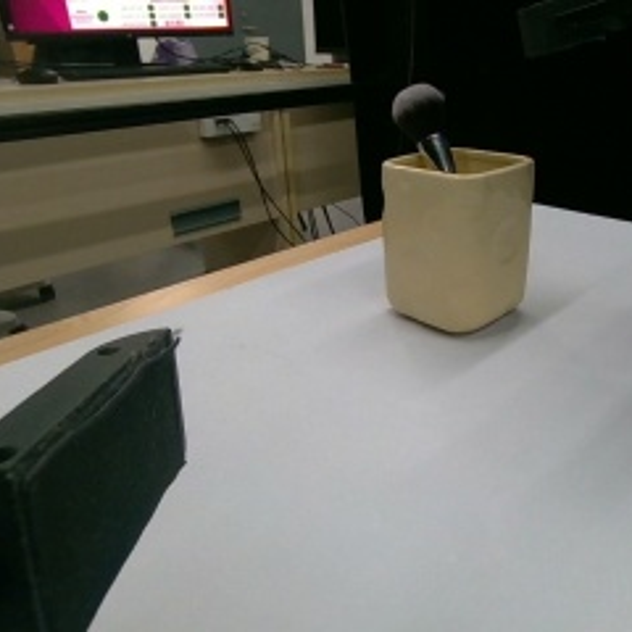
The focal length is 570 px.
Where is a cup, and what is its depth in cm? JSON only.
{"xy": [456, 219], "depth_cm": 35.0}
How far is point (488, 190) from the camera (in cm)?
34.7
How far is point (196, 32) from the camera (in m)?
1.73
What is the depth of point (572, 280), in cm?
47.6
